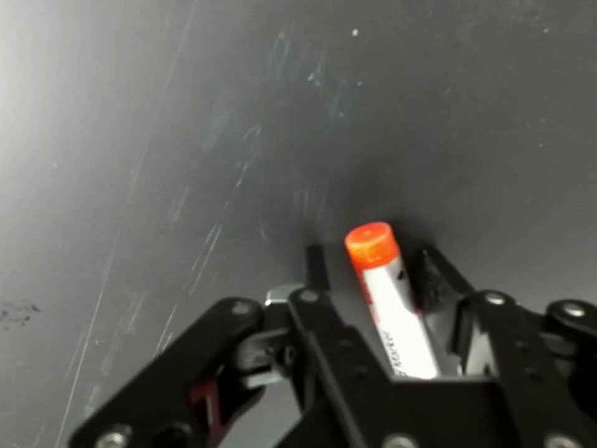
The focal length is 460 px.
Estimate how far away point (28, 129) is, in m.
0.16
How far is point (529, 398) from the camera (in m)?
0.08
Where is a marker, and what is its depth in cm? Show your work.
Pixel: (390, 305)
Edges: (370, 312), (411, 297)
Apparent size = sqrt((411 - 370)**2 + (312 - 297)**2) = 44 px
True size ~ 1.6 cm
Depth = focal length * true size / apparent size = 460 * 1.6 / 44 = 16.7 cm
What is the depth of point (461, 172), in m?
0.16
